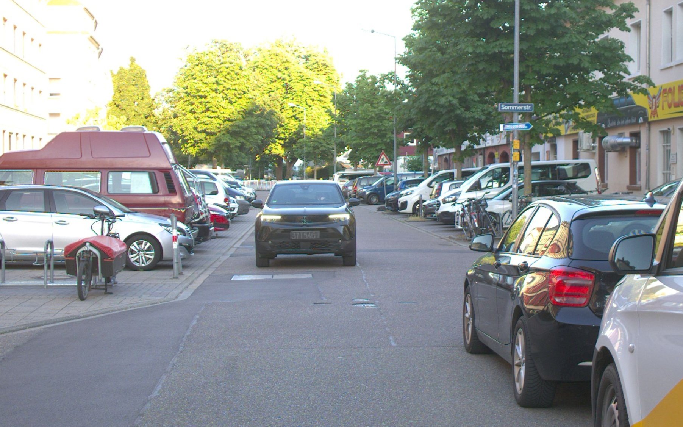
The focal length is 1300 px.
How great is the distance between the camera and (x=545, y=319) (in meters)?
8.25

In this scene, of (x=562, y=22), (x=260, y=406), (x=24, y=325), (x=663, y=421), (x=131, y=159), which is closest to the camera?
(x=663, y=421)

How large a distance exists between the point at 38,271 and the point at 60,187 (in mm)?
1728

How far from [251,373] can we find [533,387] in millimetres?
2532

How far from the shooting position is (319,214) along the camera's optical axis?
2228cm

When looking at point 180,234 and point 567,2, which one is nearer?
point 180,234

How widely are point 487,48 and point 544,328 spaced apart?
24.3m

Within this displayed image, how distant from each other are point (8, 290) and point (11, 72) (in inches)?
2054

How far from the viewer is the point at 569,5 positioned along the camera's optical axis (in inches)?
1229

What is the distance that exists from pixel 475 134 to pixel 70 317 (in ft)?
116

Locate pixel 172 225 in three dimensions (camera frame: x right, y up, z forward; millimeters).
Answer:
(-2916, -203, 22358)

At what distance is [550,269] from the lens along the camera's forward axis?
28.0 ft

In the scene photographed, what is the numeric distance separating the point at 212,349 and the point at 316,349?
3.16 feet

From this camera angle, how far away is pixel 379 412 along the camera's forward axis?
342 inches

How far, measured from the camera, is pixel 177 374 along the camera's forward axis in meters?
10.4

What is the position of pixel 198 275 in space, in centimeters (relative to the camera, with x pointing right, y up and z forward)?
(-231, -99, 2100)

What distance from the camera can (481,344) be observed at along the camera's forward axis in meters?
11.2

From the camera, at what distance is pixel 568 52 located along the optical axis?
32.2 m

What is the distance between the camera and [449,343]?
12.2m

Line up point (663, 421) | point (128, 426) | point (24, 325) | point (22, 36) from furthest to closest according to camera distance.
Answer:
point (22, 36), point (24, 325), point (128, 426), point (663, 421)

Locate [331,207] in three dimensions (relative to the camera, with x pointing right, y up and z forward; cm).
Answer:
(-17, 10, 2262)

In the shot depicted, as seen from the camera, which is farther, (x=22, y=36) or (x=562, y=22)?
(x=22, y=36)

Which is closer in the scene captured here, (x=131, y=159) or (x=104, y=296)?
(x=104, y=296)
